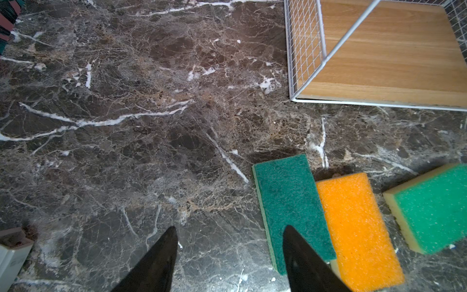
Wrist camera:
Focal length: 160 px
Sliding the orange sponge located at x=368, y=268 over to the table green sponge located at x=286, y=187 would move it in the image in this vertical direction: up.
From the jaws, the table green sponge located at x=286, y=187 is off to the right as seen in the photo.
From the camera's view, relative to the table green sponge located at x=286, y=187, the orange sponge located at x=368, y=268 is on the right.
